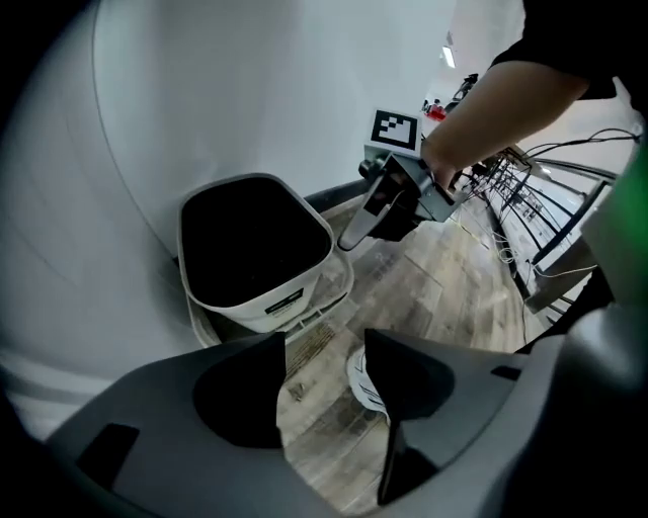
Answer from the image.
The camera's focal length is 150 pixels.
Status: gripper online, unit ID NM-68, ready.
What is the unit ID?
NM-68
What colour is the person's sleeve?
Black.
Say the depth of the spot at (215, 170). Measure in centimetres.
~24.0 cm
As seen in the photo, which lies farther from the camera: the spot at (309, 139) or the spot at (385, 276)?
The spot at (385, 276)
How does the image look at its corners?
The corners are dark, with strong wide-angle distortion.
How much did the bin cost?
Can't tell from the photo.
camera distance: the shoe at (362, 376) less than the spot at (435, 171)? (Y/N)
N
